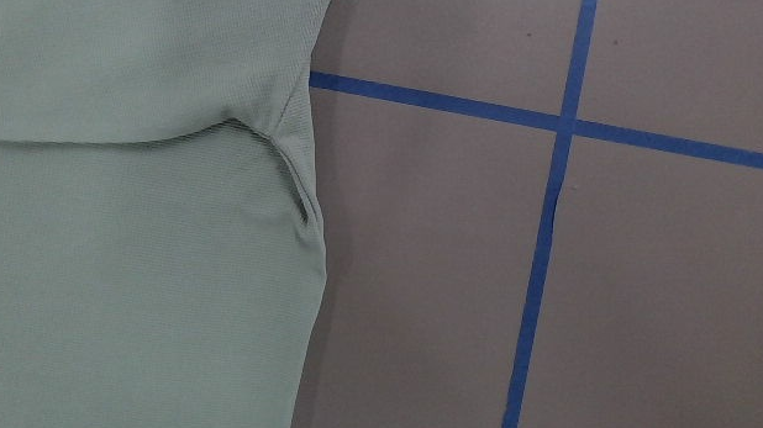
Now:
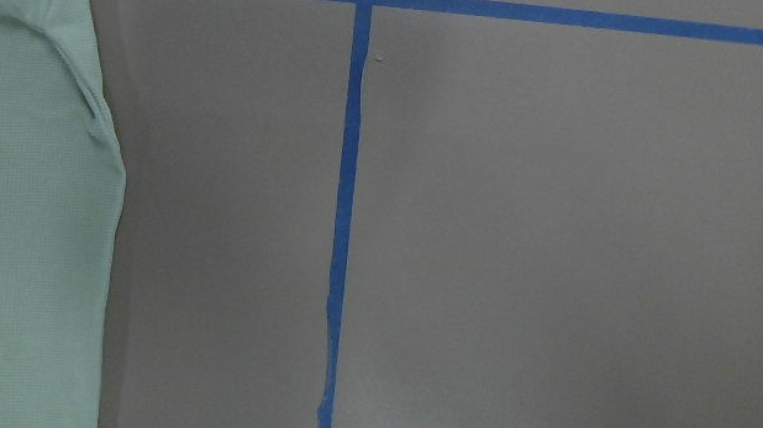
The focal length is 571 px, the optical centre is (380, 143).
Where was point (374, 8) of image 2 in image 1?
[574, 137]
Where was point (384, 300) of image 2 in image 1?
[559, 423]
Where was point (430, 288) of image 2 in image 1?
[605, 416]
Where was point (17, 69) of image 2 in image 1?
[238, 169]
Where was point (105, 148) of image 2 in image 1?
[312, 251]
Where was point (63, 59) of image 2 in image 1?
[281, 164]
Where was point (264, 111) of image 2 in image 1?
[460, 228]
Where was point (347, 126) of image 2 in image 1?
[538, 249]
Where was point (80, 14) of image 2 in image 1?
[305, 125]
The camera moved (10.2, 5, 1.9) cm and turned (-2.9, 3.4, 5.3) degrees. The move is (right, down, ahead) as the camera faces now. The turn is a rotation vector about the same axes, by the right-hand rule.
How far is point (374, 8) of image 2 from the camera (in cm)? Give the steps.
Match in image 1: (574, 137)
Lens distortion: small
Corrected for the turn = (574, 137) rotated by (2.9, -3.4, -5.3) degrees = (535, 92)
Parallax in x = 535 - 374 = 161 px
Pixels from centre = 535 - 380 = 155 px
Depth = (focal length * move right - pixels from centre * move ahead) / parallax = (571 * 10.2 - 155 * 1.9) / 161 = (5824.2 - 294.5) / 161 = 5529.7 / 161 = 34.3 cm
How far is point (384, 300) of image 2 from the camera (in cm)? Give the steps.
Match in image 1: (559, 423)
Lens distortion: small
Corrected for the turn = (559, 423) rotated by (2.9, -3.4, -5.3) degrees = (542, 368)
Parallax in x = 542 - 384 = 158 px
Pixels from centre = 542 - 380 = 162 px
Depth = (focal length * move right - pixels from centre * move ahead) / parallax = (571 * 10.2 - 162 * 1.9) / 158 = (5824.2 - 307.8) / 158 = 5516.4 / 158 = 34.9 cm
